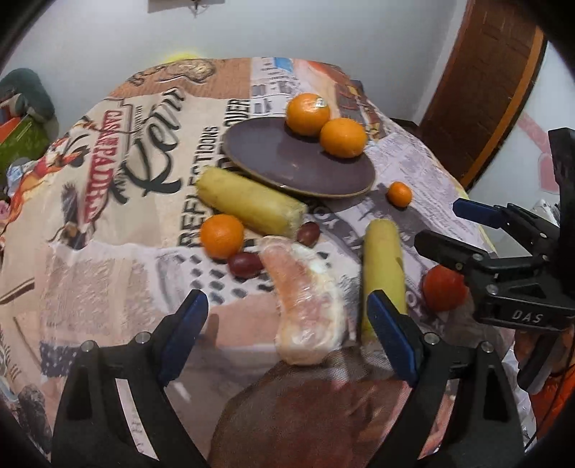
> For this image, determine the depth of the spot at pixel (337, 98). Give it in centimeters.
40.8cm.
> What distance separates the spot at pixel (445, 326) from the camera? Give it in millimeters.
161mm.
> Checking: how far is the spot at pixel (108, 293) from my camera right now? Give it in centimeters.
12.6cm.
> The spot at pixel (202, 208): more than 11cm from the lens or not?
Yes.
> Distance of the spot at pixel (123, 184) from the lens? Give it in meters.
0.193m.
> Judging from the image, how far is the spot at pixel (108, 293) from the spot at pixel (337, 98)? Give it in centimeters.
50.5cm.
